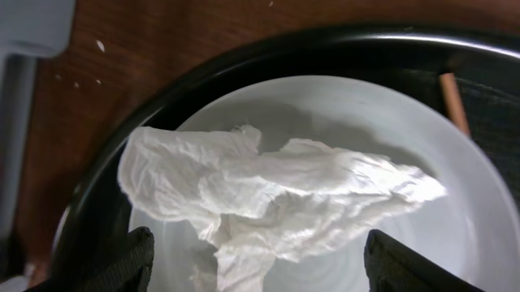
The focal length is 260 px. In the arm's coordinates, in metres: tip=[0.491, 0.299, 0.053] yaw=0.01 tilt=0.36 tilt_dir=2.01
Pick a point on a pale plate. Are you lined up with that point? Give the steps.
Pale plate: at (342, 112)
Where the gripper would land: (268, 211)
Error right in the image ~ 0.033 m
Error up in the image ~ 0.048 m
Image right, in the arm's axes = (cos(yaw), sin(yaw)) = (cos(0.01), sin(0.01)) = (1.000, 0.010)
Image up, in the arm's axes = (-sin(yaw), cos(yaw)) = (-0.010, 1.000)
Move = error right * image right + error up * image up = 0.033 * (1.000, 0.010) + 0.048 * (-0.010, 1.000) = (0.033, 0.048) m
New position = tip + move = (0.491, 0.299) + (0.033, 0.048) = (0.524, 0.347) m
Distance to move = sqrt(0.033**2 + 0.048**2) = 0.058 m
Lined up (within 0.02 m)? 0.058 >= 0.02, so no
